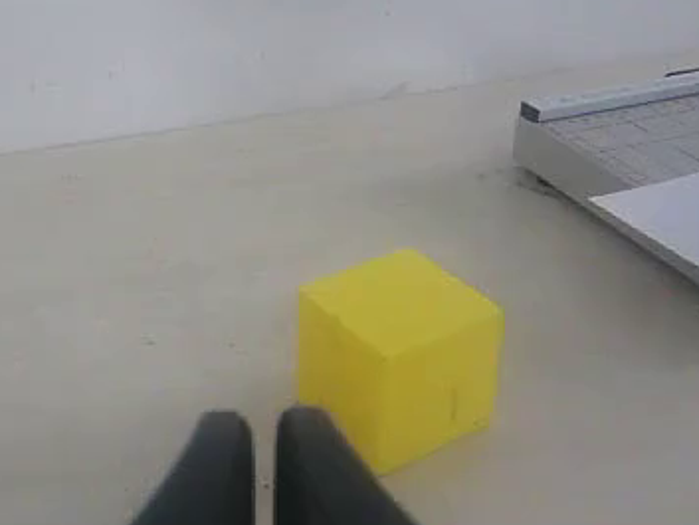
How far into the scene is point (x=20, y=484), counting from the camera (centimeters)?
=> It's roughly 37.1 cm from the lens.
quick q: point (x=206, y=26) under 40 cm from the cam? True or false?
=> False.
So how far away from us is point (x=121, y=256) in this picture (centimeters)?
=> It's 52.2 cm away.
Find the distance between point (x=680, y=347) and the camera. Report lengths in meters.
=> About 0.482 m.
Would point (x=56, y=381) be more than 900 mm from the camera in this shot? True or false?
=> False.
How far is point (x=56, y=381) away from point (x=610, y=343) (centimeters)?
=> roughly 26.6 cm
